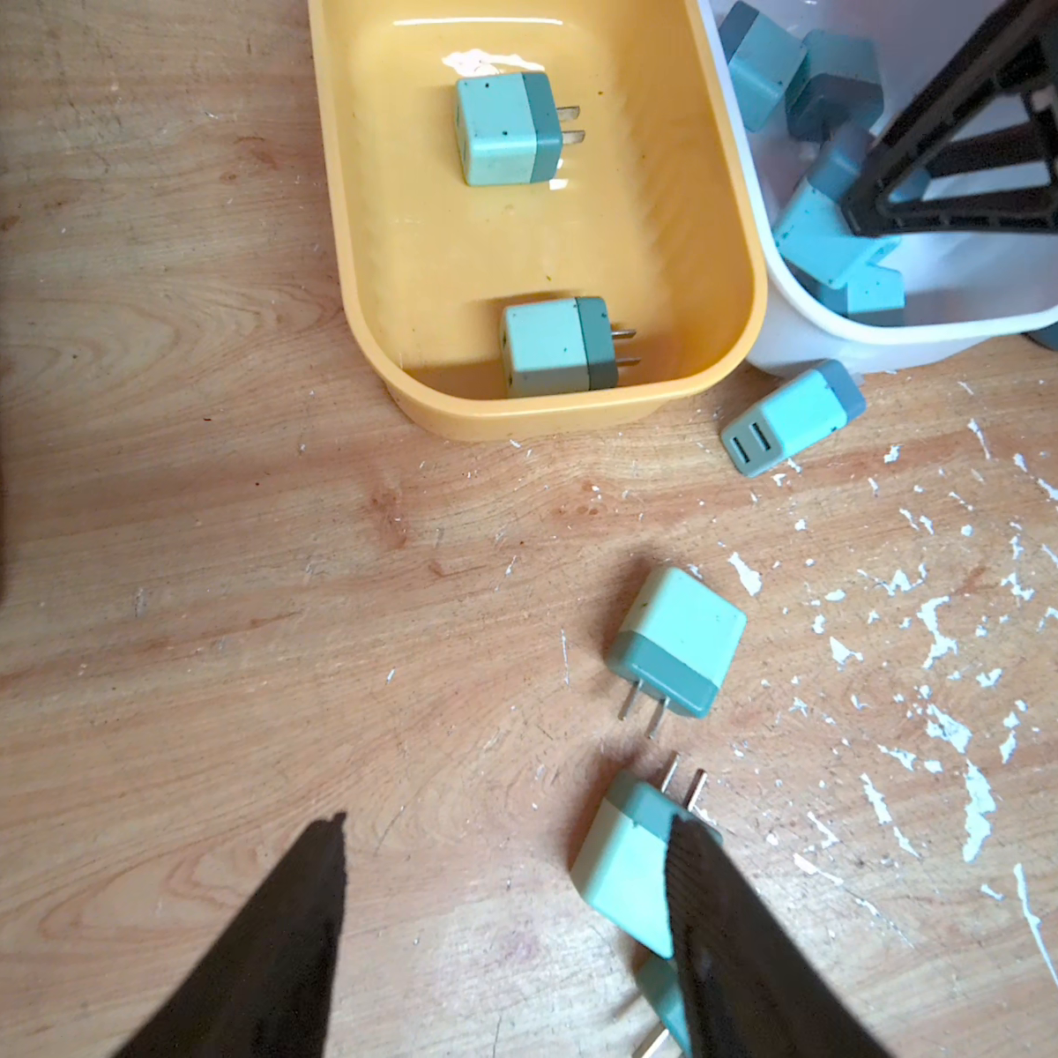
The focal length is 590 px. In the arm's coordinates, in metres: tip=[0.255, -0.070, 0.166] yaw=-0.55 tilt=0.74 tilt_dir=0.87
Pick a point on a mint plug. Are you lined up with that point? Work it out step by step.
Mint plug: at (622, 870)
Going straight down, the gripper lands at: (449, 745)
Offset right in the image ≈ 0.062 m
Offset up in the image ≈ -0.040 m
Image right, in the arm's axes = (cos(yaw), sin(yaw)) = (cos(-0.55), sin(-0.55)) = (0.853, -0.523)
Image up, in the arm's axes = (-sin(yaw), cos(yaw)) = (0.523, 0.853)
Move = offset right × image right + offset up × image up = 0.062 × (0.853, -0.523) + (-0.040) × (0.523, 0.853) = (0.032, -0.067) m
New position = tip + move = (0.255, -0.070) + (0.032, -0.067) = (0.287, -0.137) m
Distance to move = √(0.032² + (-0.067)²) = 0.074 m
Lined up (within 0.02 m)? 0.074 ≥ 0.02, so no
